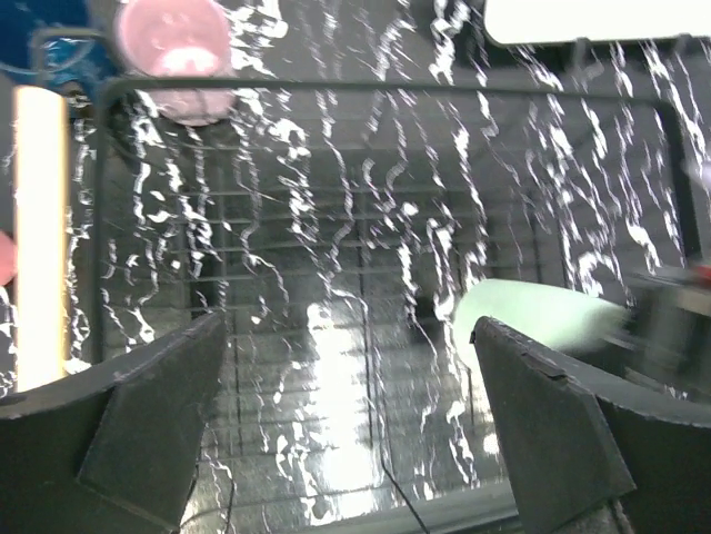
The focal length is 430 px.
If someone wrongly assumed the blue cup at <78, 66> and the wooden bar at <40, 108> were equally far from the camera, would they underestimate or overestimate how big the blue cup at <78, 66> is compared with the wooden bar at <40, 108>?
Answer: underestimate
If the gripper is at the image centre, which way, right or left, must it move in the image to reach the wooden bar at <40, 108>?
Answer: left
